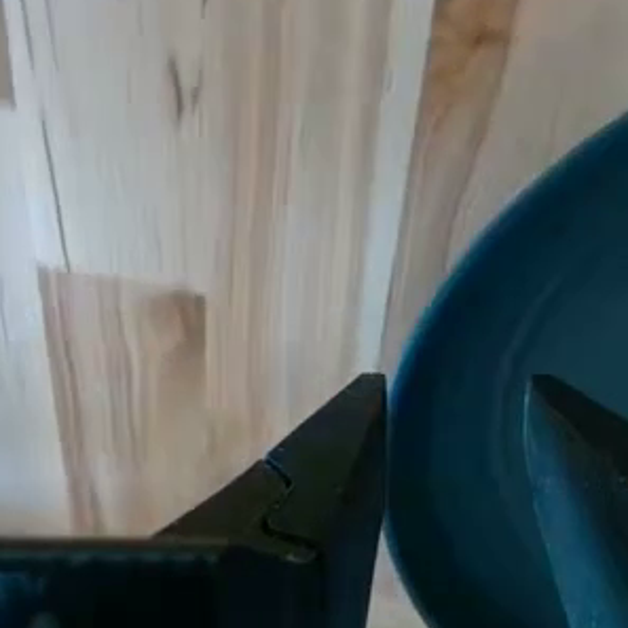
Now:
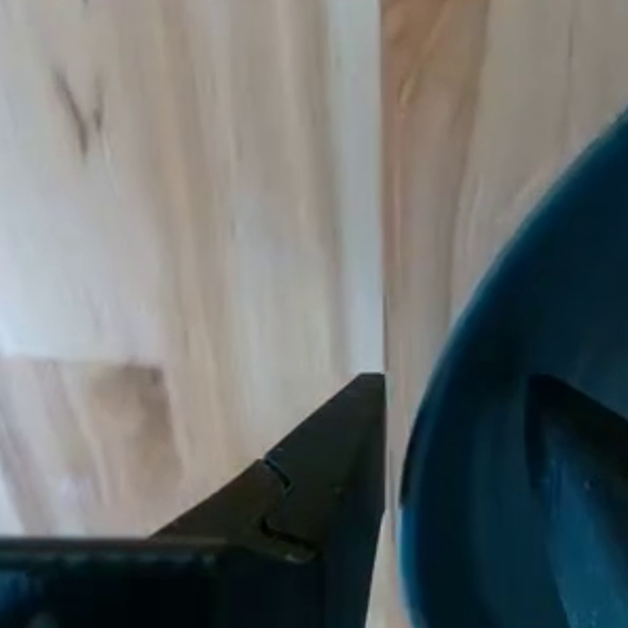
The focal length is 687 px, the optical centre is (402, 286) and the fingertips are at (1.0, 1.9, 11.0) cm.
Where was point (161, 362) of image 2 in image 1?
[206, 293]
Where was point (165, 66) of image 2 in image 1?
[257, 64]
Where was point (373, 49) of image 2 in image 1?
[416, 78]
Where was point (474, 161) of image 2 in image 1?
[478, 170]
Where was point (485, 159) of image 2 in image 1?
[486, 170]
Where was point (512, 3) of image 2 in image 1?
[523, 62]
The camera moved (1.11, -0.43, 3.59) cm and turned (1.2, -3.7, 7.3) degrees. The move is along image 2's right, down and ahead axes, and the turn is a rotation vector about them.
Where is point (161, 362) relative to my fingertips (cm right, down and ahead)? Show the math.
In image 1: (206, 293)
Lens distortion: small
Without the rotation = (206, 293) rotated by (-1.2, 3.7, -7.3) degrees = (256, 329)
Parallax in x = 256 - 161 = 95 px
Pixels from centre = 256 - 402 = -146 px
Depth = (focal length × move right - pixels from centre × move ahead) / parallax = (687 × 1.11 - (-146) × 3.59) / 95 = (762.57 - (-524.14)) / 95 = 1286.71 / 95 = 13.5 cm
Right of the camera = (x - centre x) × depth / focal length = (161 - 402) × 13.5 / 687 = -4.7 cm
Down from the camera = (y - centre y) × depth / focal length = (362 - 286) × 13.5 / 687 = 1.5 cm
From the fingertips = (right, down, depth) - fingertips = (-4.7, 1.5, 13.5) - (1.0, 1.9, 11.0) = (-5.7, -0.4, 2.5) cm
Between the fingers? no
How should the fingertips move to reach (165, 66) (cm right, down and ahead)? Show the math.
In image 1: (257, 64)
Lens distortion: small
Without the rotation = (257, 64) rotated by (-1.2, 3.7, -7.3) degrees = (278, 99)
Parallax in x = 278 - 165 = 113 px
Pixels from centre = 278 - 402 = -124 px
Depth = (focal length × move right - pixels from centre × move ahead) / parallax = (687 × 1.11 - (-124) × 3.59) / 113 = (762.57 - (-445.16)) / 113 = 1207.73 / 113 = 10.7 cm
Right of the camera = (x - centre x) × depth / focal length = (165 - 402) × 10.7 / 687 = -3.7 cm
Down from the camera = (y - centre y) × depth / focal length = (66 - 286) × 10.7 / 687 = -3.4 cm
From the fingertips = (right, down, depth) - fingertips = (-3.7, -3.4, 10.7) - (1.0, 1.9, 11.0) = (-4.7, -5.3, -0.3) cm
Between the fingers? no
